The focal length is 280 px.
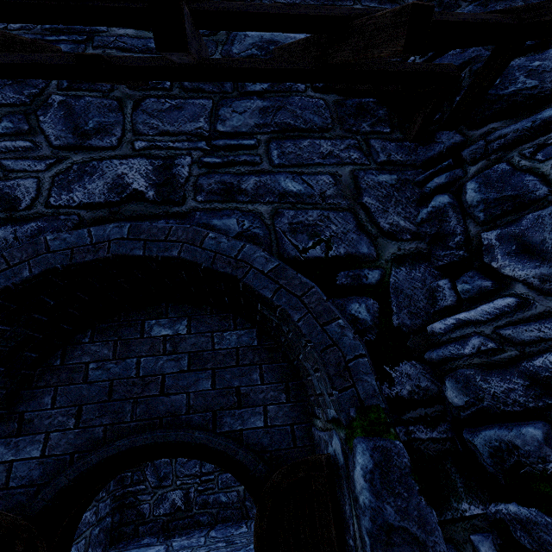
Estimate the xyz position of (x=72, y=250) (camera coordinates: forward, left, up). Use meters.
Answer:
(1.95, 1.44, 0.18)

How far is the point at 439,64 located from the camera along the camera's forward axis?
6.91 feet

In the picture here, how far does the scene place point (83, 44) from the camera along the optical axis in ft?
9.95

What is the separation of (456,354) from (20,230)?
10.5 feet

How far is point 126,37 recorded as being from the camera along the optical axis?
10.3ft

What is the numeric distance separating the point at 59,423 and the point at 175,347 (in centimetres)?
114

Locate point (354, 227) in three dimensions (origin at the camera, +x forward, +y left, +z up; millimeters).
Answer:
(2332, -660, 412)

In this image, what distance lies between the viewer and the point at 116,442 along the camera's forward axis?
2340mm

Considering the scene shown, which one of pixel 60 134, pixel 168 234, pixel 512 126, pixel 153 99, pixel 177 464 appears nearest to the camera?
pixel 168 234

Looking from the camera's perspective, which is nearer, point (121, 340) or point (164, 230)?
point (164, 230)

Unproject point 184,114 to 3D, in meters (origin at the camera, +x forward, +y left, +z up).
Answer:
(2.72, 0.90, 1.59)

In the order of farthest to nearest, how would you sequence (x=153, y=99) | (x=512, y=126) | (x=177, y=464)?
(x=177, y=464), (x=153, y=99), (x=512, y=126)

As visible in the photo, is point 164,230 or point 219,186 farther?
point 219,186

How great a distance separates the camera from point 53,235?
6.55 ft

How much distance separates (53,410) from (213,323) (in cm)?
157

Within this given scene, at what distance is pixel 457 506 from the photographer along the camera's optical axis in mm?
1596

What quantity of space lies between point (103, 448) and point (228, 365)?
1.21 metres

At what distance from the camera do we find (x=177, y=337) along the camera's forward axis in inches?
111

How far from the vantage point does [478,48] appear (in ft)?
9.04

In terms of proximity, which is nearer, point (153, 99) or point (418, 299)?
point (418, 299)

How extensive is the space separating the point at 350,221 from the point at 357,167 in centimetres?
63

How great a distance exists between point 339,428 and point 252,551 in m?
6.79

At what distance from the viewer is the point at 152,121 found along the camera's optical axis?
104 inches
